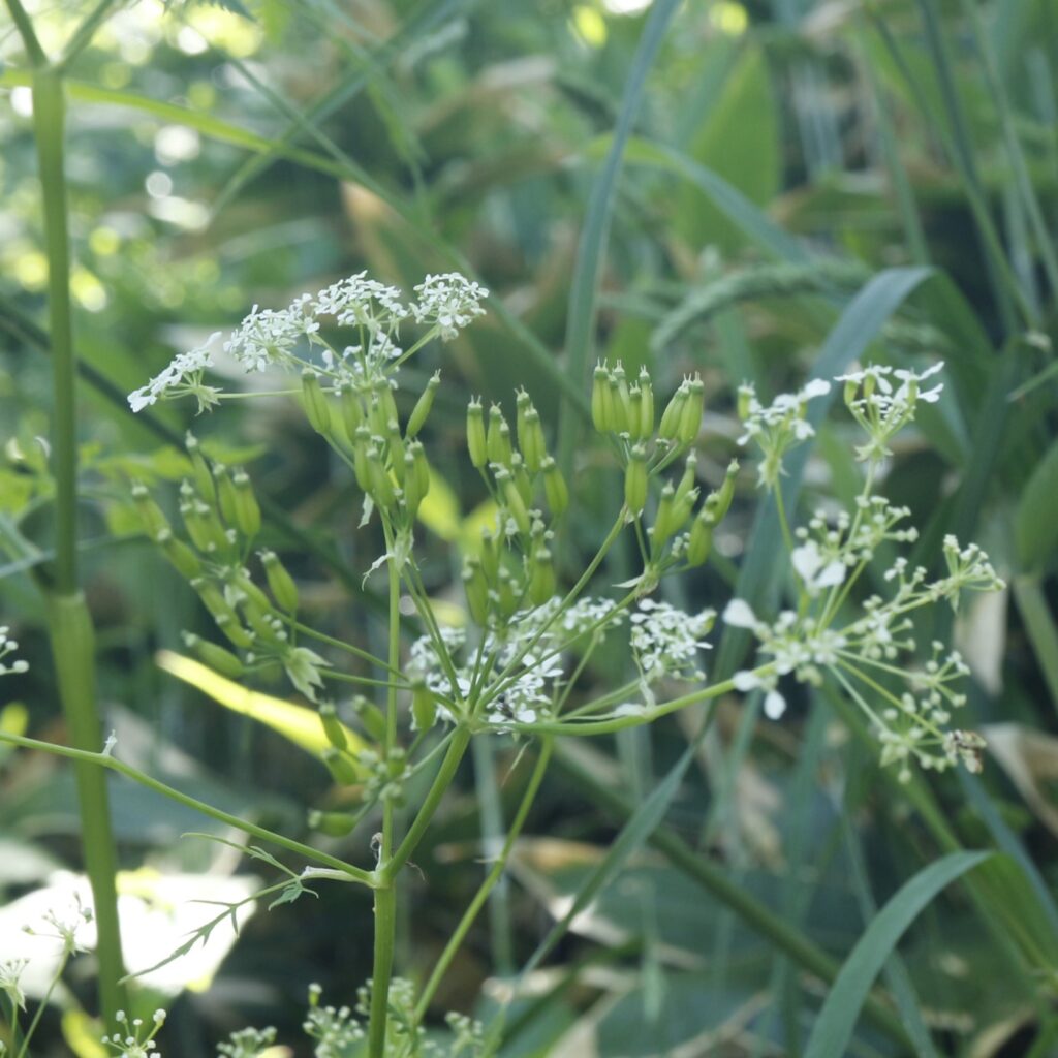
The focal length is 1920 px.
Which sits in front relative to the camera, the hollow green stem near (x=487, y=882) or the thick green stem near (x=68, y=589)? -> hollow green stem
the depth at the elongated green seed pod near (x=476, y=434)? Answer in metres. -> 0.205
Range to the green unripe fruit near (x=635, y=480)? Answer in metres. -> 0.199
